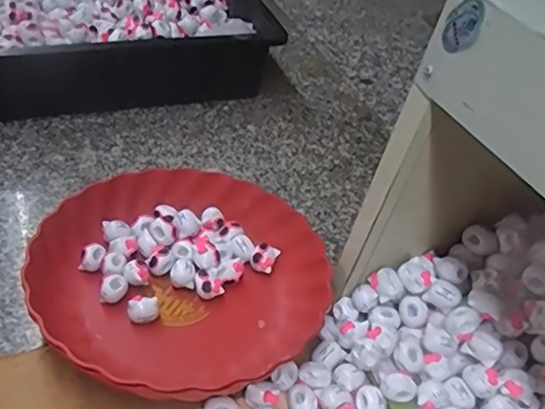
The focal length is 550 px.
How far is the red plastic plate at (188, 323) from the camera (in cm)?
47.6
